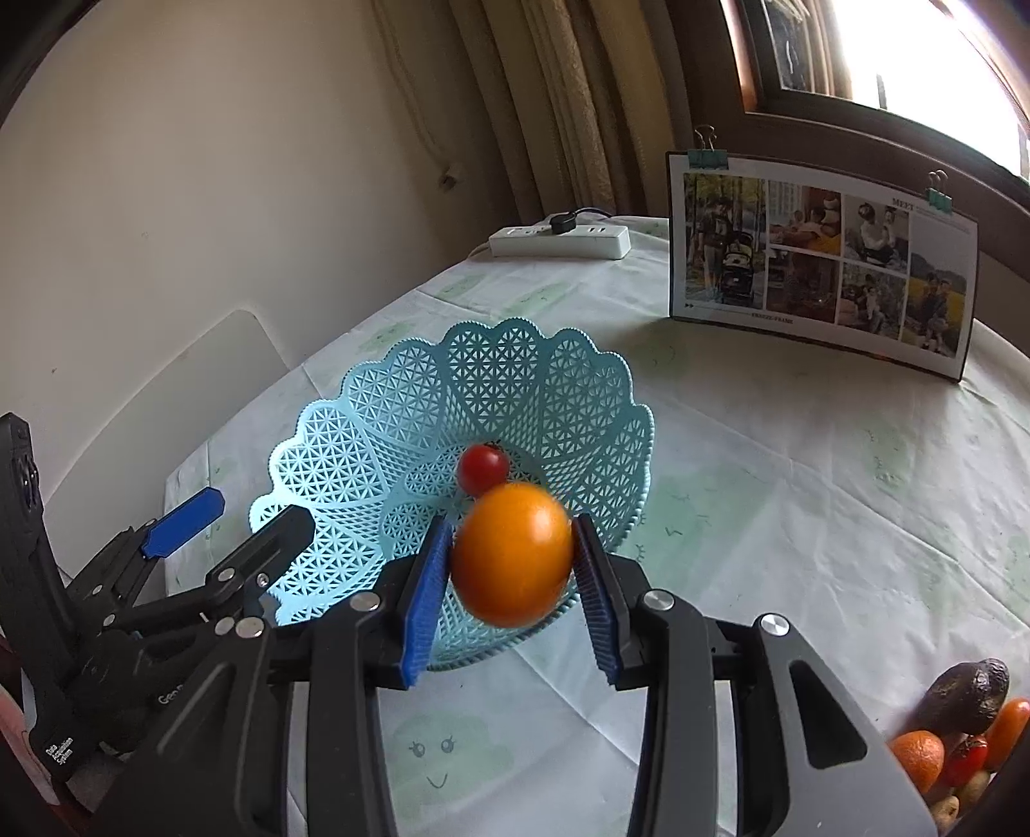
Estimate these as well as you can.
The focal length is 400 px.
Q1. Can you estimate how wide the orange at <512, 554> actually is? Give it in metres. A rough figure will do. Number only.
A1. 0.03

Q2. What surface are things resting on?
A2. They are on a table covered with a pale, creased cloth with green patches.

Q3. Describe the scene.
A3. A black gripper with blue pads holds a round orange fruit in front of a light blue lattice basket with a small red fruit inside. A photo display with two clips and a white power strip stand toward the back, near a curtain and a window. More produce, including a dark wrinkled item, sits at the lower right.

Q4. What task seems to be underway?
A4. The gripper seems to be moving a round orange fruit into or out of the basket.

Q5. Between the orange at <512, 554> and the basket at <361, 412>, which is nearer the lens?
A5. orange

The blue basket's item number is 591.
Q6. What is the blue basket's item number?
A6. The blue basket's item number is 591.

